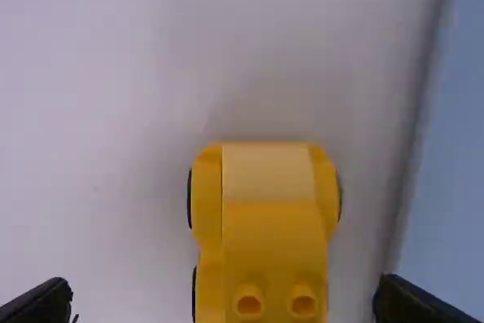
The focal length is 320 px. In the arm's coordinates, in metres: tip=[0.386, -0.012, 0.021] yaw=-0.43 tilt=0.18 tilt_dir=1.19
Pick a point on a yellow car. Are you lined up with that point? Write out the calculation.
Yellow car: at (271, 231)
Where the gripper would land: (224, 294)
Error right in the picture ≈ 0.014 m
Error up in the picture ≈ 0.017 m
Picture right, in the arm's axes = (cos(yaw), sin(yaw)) = (cos(-0.43), sin(-0.43)) = (0.909, -0.417)
Picture up, in the arm's axes = (-sin(yaw), cos(yaw)) = (0.417, 0.909)
Move = error right * picture right + error up * picture up = 0.014 * (0.909, -0.417) + 0.017 * (0.417, 0.909) = (0.020, 0.010) m
Goal = tip + move = (0.386, -0.012) + (0.020, 0.010) = (0.406, -0.002) m
Distance to move = sqrt(0.020^2 + 0.010^2) = 0.022 m
Lined up (within 0.02 m)? 0.022 >= 0.02, so no
